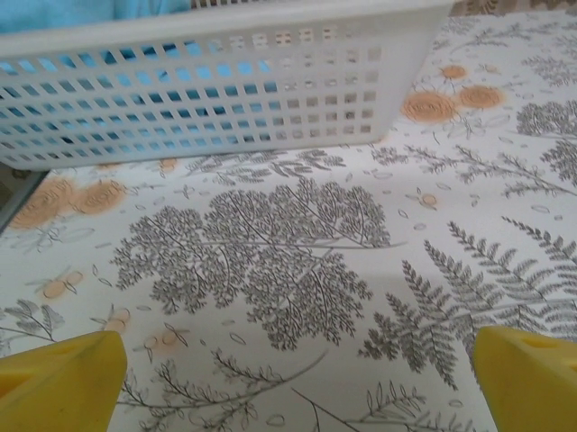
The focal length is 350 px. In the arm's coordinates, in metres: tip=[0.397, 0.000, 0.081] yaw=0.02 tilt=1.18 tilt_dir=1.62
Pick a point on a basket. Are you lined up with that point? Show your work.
Basket: at (251, 76)
Going straight down, the gripper lands at: (311, 406)
Offset right in the picture ≈ -0.020 m
Offset up in the picture ≈ 0.132 m
Picture right, in the arm's axes = (cos(yaw), sin(yaw)) = (cos(0.02), sin(0.02)) = (1.000, 0.020)
Picture up, in the arm's axes = (-sin(yaw), cos(yaw)) = (-0.020, 1.000)
Move = offset right * picture right + offset up * picture up = -0.020 * (1.000, 0.020) + 0.132 * (-0.020, 1.000) = (-0.023, 0.132) m
New position = tip + move = (0.397, 0.000) + (-0.023, 0.132) = (0.374, 0.132) m
Length of the move = sqrt((-0.023)^2 + 0.132^2) = 0.134 m
Lined up (within 0.02 m)? 0.134 >= 0.02, so no
